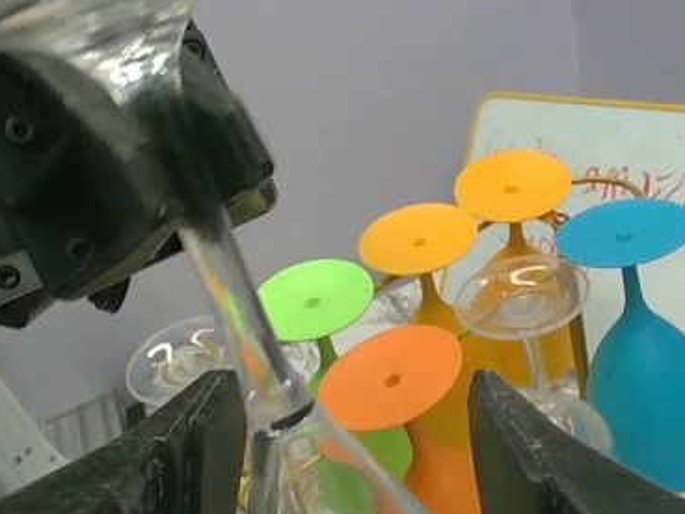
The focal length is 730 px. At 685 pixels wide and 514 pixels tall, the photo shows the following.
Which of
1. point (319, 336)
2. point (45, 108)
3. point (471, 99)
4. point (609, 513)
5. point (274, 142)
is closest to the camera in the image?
point (609, 513)

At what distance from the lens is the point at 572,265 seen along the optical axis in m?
0.380

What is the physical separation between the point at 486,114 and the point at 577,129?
0.378 feet

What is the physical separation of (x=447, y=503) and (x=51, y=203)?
0.268 meters

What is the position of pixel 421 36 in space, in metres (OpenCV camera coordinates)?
(0.098, -0.270, 0.902)

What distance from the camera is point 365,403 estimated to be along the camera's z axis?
0.342m

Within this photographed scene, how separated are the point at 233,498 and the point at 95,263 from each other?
61mm

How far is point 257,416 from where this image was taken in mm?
141

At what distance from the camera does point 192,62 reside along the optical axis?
11.9 centimetres

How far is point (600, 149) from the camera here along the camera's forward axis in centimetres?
74.6

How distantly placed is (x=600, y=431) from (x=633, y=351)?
0.166 feet

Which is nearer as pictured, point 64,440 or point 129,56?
point 129,56

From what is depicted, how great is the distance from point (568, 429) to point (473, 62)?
638mm

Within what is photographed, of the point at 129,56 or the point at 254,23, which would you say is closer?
the point at 129,56

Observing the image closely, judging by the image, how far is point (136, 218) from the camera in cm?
11.8

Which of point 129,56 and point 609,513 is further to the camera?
point 129,56

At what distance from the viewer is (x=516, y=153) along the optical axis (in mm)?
494

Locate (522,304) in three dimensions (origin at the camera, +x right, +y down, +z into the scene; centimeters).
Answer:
(9.2, 2.4, 37.0)

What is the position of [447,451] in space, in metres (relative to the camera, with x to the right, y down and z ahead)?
(0.056, 0.103, 0.379)

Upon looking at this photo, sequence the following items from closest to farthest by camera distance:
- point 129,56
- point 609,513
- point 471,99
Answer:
point 609,513, point 129,56, point 471,99

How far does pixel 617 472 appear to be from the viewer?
0.276ft

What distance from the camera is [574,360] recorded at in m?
0.537

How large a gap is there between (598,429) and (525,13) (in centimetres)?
67.9
